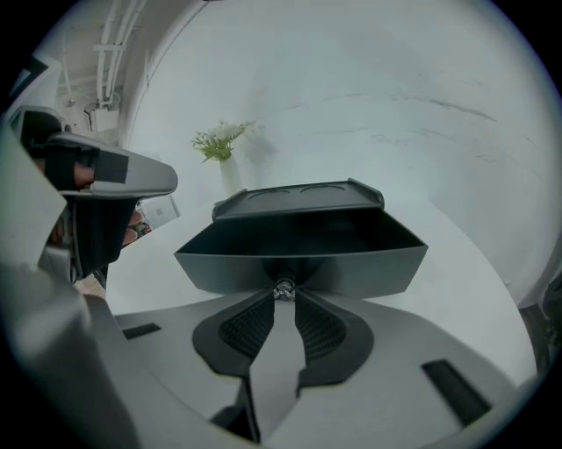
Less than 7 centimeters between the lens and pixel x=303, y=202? no
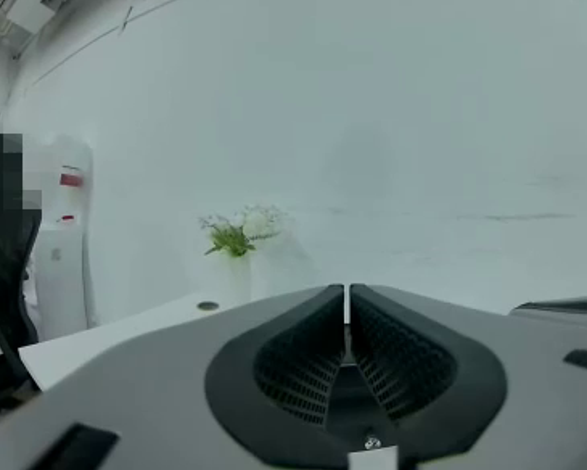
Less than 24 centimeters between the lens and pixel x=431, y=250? no
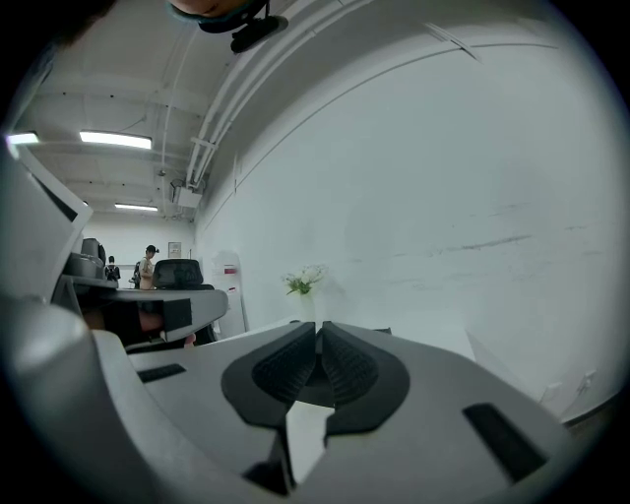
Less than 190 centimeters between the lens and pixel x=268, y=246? yes
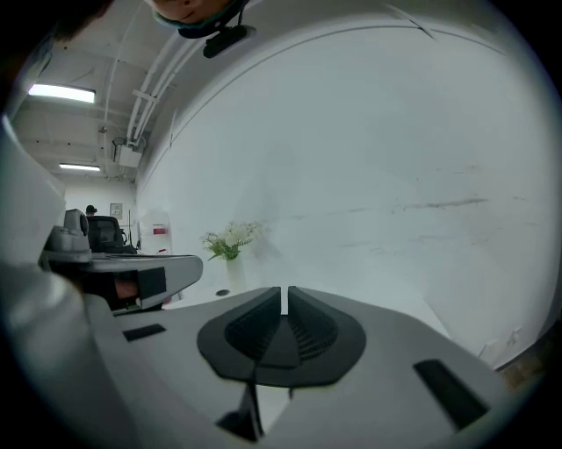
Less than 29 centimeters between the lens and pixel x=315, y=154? no
